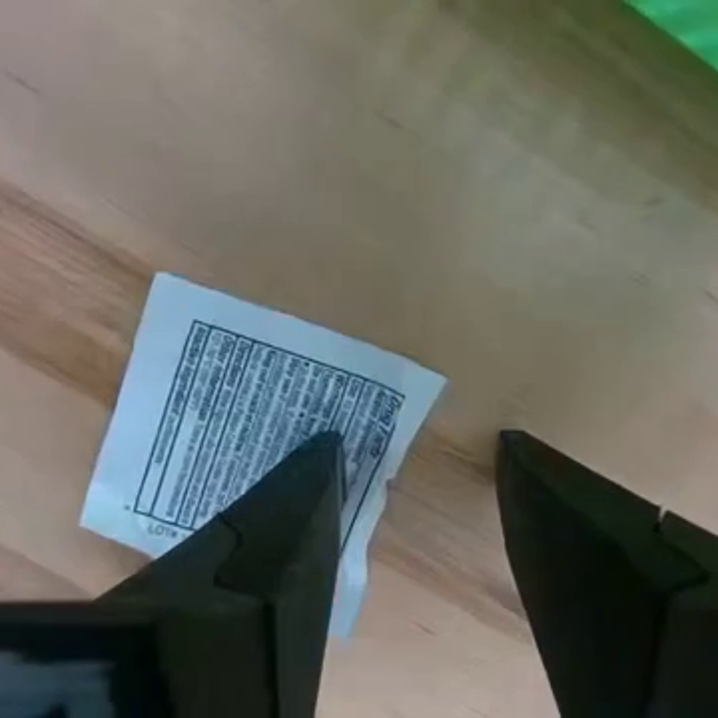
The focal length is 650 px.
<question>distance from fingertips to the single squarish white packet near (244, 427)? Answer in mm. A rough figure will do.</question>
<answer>roughly 32 millimeters</answer>
